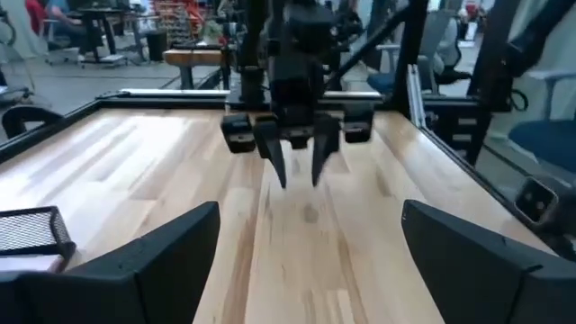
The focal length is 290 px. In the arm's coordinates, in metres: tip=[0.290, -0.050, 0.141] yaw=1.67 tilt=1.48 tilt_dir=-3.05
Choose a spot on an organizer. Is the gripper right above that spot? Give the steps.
Organizer: at (34, 235)
Spot straight below the gripper: below the picture
Gap right in the picture ≈ -0.249 m
Gap up in the picture ≈ 0.129 m
Picture right, in the arm's axes = (cos(yaw), sin(yaw)) = (cos(1.67), sin(1.67)) = (-0.099, 0.995)
Picture up, in the arm's axes = (-sin(yaw), cos(yaw)) = (-0.995, -0.099)
Move = gap right × picture right + gap up × picture up = -0.249 × (-0.099, 0.995) + 0.129 × (-0.995, -0.099) = (-0.104, -0.261) m
Target = tip + move = (0.290, -0.050) + (-0.104, -0.261) = (0.186, -0.311) m
Length of the move = √((-0.104)² + (-0.261)²) = 0.281 m
Lined up (within 0.02 m)? 0.281 ≥ 0.02, so no
